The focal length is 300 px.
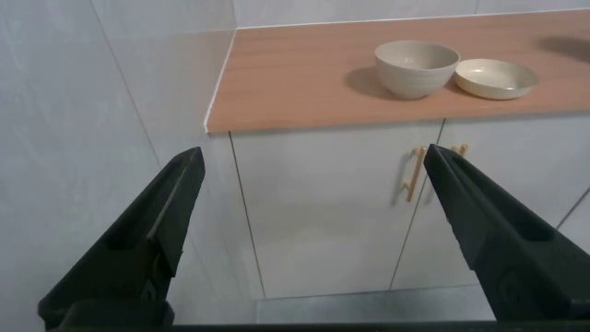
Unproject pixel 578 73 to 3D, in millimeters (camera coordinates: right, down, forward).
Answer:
(623, -208, 650)

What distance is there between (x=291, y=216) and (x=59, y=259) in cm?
52.9

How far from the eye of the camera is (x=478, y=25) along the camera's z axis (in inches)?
34.97

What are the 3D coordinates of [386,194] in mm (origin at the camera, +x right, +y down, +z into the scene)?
(205, 57, 665)

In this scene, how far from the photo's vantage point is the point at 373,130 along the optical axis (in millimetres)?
541

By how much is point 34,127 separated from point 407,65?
59.3 cm

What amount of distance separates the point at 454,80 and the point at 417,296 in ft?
2.464

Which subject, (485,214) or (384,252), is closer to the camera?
(485,214)

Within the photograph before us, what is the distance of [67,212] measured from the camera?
188 mm

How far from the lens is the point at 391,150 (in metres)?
0.579

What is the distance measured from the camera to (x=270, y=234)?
73.0 centimetres

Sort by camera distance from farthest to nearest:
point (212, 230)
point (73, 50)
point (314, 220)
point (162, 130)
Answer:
point (314, 220)
point (212, 230)
point (162, 130)
point (73, 50)

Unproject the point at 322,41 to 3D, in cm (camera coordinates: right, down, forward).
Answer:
(7.6, -34.4, 81.4)

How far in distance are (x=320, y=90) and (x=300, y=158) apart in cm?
13.7

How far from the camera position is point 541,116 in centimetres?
55.0

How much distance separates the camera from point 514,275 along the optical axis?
0.240 ft

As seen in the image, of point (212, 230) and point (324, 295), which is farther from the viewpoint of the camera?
point (324, 295)

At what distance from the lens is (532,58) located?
0.708 meters

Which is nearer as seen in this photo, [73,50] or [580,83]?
[73,50]

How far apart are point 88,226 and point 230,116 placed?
12.67 inches

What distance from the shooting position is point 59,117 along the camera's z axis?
185 millimetres

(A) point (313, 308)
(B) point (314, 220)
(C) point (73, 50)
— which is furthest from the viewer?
(A) point (313, 308)

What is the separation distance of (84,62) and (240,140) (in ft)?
1.066
